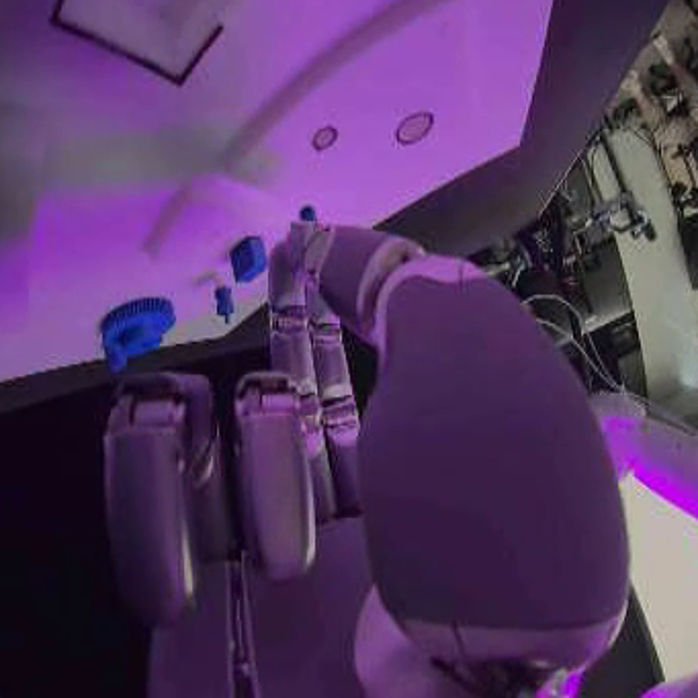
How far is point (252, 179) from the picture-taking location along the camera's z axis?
12.4 cm

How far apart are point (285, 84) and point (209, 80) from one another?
0.094 ft

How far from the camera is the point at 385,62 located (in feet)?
0.280

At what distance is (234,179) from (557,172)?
1.259 ft

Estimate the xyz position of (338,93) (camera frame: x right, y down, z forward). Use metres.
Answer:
(-0.006, -0.082, 0.093)

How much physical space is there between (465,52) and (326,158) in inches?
3.17

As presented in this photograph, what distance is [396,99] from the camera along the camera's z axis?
0.106 metres

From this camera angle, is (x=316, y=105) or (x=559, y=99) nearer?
(x=316, y=105)

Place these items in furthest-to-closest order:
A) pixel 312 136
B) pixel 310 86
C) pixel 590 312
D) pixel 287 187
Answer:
pixel 590 312 > pixel 287 187 > pixel 312 136 > pixel 310 86

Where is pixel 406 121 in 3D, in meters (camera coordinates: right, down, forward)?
(0.027, -0.095, 0.123)

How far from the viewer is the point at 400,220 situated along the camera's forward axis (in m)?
0.259

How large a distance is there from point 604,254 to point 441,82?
4.931 feet

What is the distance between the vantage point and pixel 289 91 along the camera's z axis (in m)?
0.089

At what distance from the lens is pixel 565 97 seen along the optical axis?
5.09 inches

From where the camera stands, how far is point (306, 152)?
121 millimetres

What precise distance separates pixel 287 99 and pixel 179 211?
0.072 meters

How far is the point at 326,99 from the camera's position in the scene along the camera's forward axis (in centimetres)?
9.4

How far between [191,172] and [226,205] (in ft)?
0.098

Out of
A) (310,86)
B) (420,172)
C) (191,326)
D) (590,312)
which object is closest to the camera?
(310,86)

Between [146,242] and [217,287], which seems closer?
[146,242]

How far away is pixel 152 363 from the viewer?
0.325m

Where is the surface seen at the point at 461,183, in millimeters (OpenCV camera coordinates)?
(101, -124, 223)

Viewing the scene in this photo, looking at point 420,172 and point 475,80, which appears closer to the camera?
point 475,80
